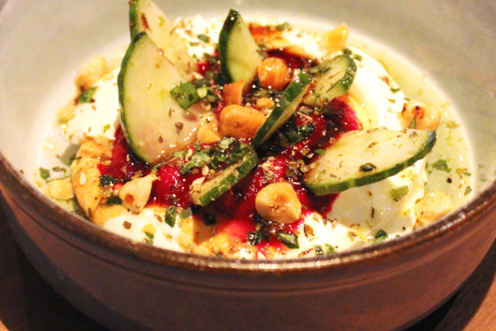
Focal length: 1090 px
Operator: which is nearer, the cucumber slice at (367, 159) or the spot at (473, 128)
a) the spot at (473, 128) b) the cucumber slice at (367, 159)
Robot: b) the cucumber slice at (367, 159)
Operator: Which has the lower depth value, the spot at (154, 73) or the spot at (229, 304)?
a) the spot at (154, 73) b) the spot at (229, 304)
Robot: b) the spot at (229, 304)
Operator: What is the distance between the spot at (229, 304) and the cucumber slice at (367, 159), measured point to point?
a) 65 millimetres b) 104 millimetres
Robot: a) 65 millimetres
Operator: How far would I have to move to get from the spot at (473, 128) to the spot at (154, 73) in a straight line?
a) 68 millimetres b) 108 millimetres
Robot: b) 108 millimetres
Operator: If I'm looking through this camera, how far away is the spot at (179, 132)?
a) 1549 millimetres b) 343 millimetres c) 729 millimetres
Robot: b) 343 millimetres
